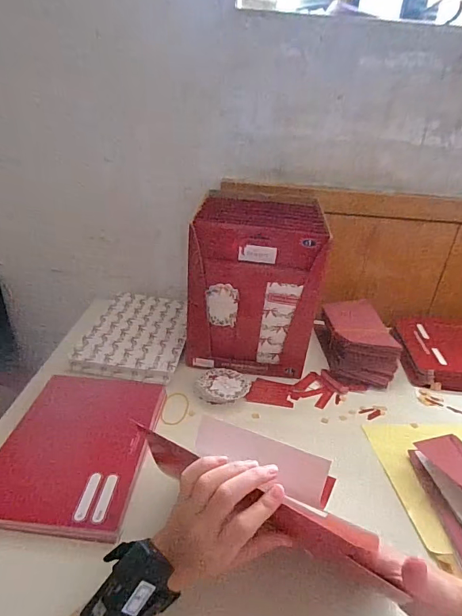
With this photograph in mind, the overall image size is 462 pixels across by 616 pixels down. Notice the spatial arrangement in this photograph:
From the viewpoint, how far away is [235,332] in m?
0.676

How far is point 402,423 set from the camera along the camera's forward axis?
61.8cm

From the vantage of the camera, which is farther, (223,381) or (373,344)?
(373,344)

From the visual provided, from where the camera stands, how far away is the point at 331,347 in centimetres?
75.8

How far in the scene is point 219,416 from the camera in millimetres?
593

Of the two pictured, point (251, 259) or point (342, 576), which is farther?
point (251, 259)

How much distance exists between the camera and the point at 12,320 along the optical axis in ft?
3.164

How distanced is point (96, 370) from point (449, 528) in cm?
54.6

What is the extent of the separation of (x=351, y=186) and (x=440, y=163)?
16.0 centimetres

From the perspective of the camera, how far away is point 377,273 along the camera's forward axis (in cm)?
89.5

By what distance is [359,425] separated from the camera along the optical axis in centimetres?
60.2

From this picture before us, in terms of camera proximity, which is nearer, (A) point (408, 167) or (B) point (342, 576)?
(B) point (342, 576)

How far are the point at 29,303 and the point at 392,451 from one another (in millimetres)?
853

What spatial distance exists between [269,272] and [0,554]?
49.3 centimetres

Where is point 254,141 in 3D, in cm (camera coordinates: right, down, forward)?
(4.1, -29.2, 82.8)

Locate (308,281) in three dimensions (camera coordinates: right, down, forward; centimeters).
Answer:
(11.5, -3.2, 63.3)

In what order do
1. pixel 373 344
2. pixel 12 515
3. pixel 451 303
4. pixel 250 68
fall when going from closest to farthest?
1. pixel 12 515
2. pixel 373 344
3. pixel 250 68
4. pixel 451 303

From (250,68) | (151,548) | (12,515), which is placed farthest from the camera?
(250,68)

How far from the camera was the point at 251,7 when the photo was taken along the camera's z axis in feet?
2.619

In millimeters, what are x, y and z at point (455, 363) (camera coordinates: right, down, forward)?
(396, 105, 731)

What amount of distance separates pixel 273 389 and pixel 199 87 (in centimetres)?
54.3

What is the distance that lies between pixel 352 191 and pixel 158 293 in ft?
1.445

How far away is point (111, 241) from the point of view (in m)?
0.900
